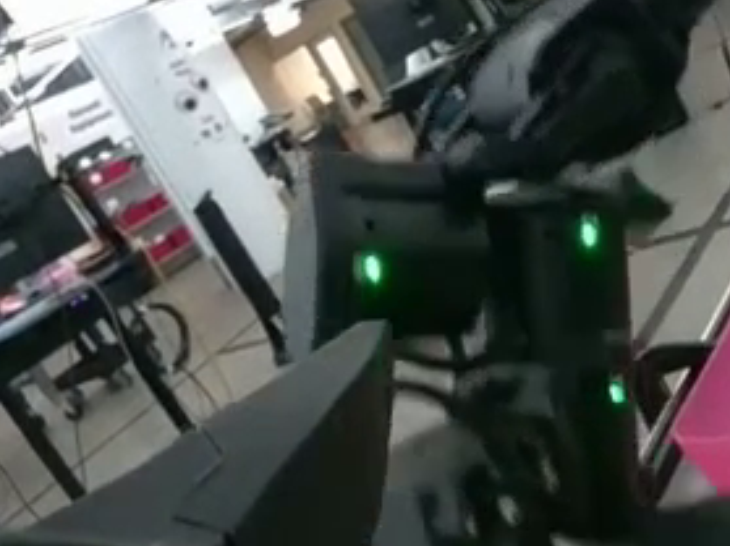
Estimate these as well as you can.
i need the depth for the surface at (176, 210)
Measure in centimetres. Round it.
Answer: about 471 centimetres
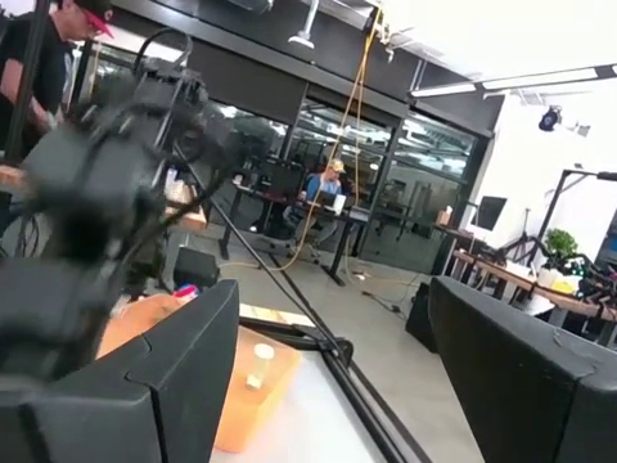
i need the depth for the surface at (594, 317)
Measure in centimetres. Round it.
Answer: about 285 centimetres
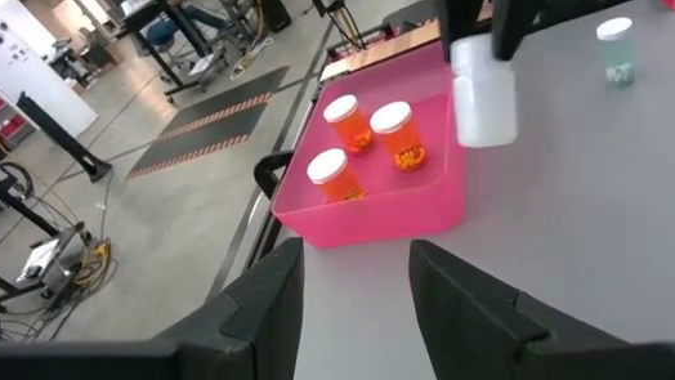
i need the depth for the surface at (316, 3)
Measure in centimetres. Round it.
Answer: about 94 centimetres
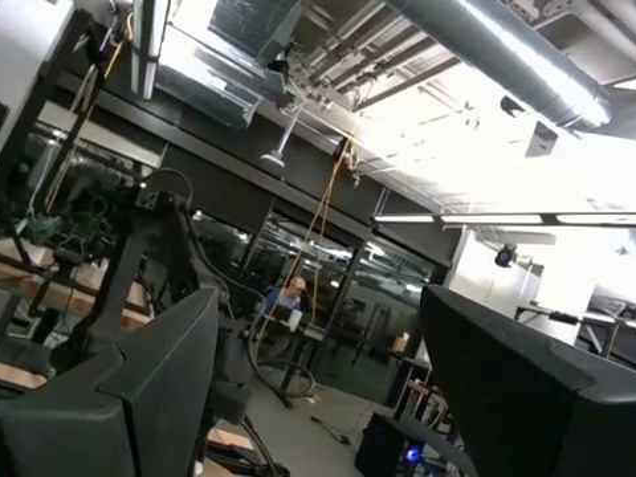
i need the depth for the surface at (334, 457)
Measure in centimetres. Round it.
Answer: about 331 centimetres
